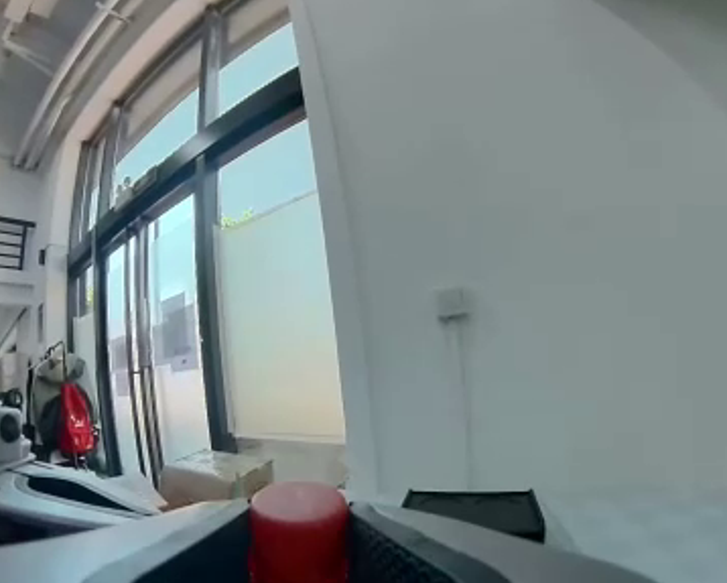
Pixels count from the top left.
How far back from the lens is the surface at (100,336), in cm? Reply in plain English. The z-distance from the camera to the surface at (100,336) is 213.5 cm.
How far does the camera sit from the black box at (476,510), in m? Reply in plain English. The camera is separated from the black box at (476,510) by 0.449 m.
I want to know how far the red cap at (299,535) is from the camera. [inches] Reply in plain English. The red cap at (299,535) appears at a camera distance of 2.7 in.
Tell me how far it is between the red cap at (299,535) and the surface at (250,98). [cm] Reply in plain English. The Euclidean distance from the red cap at (299,535) to the surface at (250,98) measures 221.1 cm.
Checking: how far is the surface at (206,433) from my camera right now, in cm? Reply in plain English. The z-distance from the camera to the surface at (206,433) is 154.1 cm.
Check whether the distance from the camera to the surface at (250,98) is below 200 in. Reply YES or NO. YES
